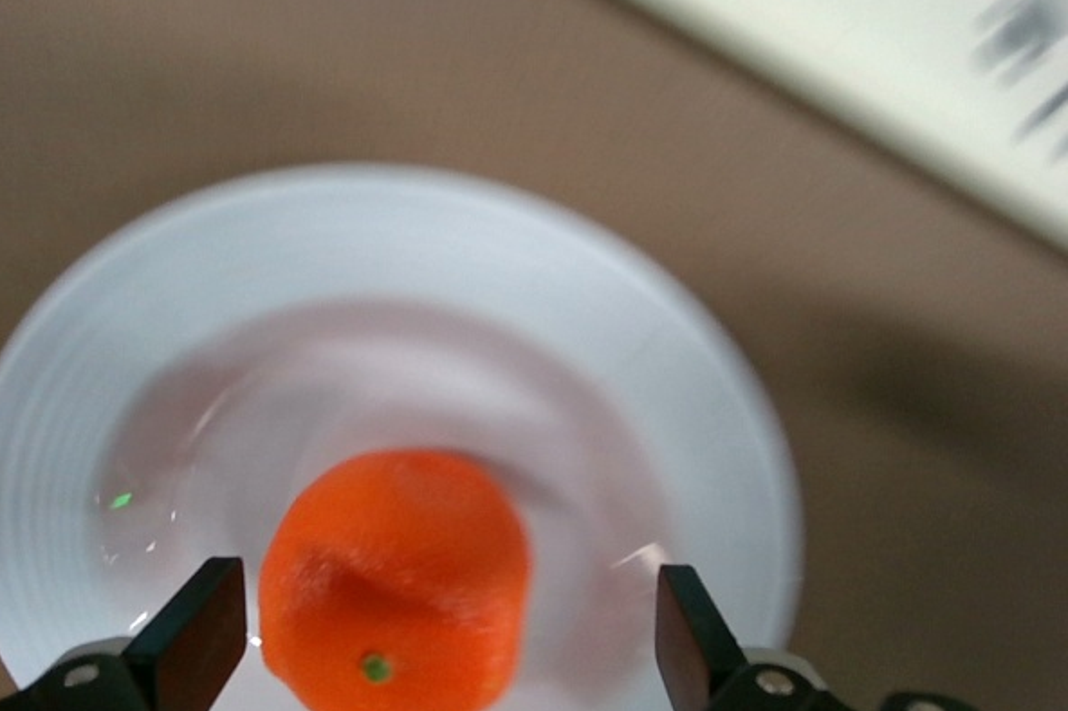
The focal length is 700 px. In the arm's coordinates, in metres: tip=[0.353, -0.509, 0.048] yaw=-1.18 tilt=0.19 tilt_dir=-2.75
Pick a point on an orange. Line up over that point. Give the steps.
Orange: at (394, 592)
Spot straight below the gripper: (452, 602)
Offset right in the image ≈ -0.013 m
Offset up in the image ≈ 0.008 m
Image right, in the arm's axes = (cos(yaw), sin(yaw)) = (cos(-1.18), sin(-1.18)) = (0.381, -0.925)
Image up, in the arm's axes = (-sin(yaw), cos(yaw)) = (0.925, 0.381)
Move = offset right · image right + offset up · image up = -0.013 · (0.381, -0.925) + 0.008 · (0.925, 0.381) = (0.002, 0.015) m
Target = tip + move = (0.353, -0.509) + (0.002, 0.015) = (0.355, -0.494) m
Distance to move = √(0.002² + 0.015²) = 0.015 m
Lined up before the move (within 0.02 m)? 0.015 < 0.02, so yes
